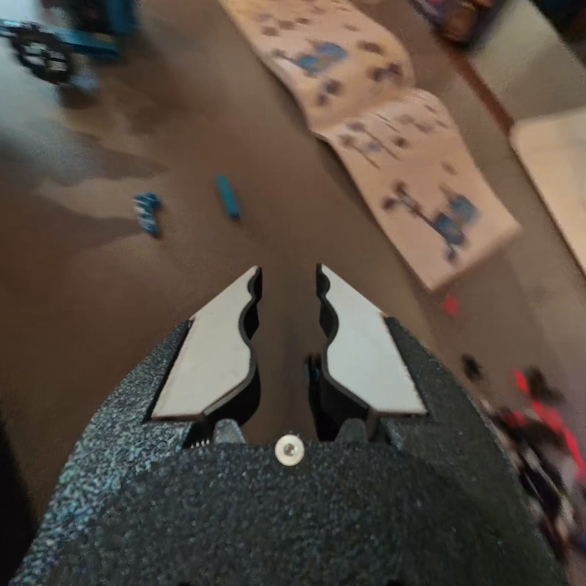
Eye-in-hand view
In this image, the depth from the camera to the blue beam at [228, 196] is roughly 7.9 in.
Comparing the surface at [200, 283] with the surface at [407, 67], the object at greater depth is the surface at [407, 67].
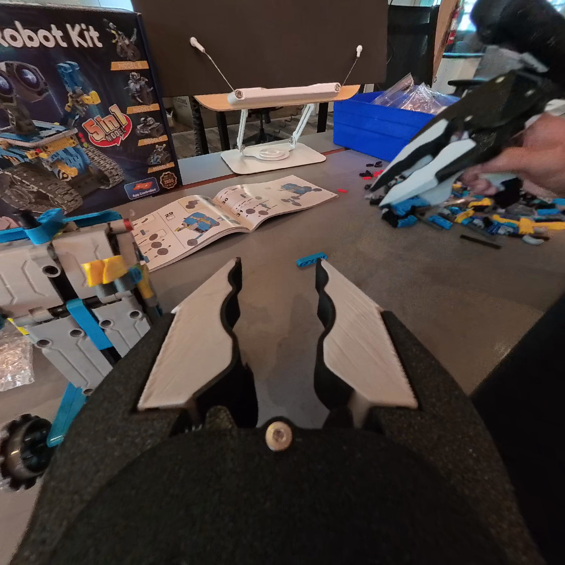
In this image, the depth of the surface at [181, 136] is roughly 117.5 in.
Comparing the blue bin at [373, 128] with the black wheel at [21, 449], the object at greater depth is the blue bin.
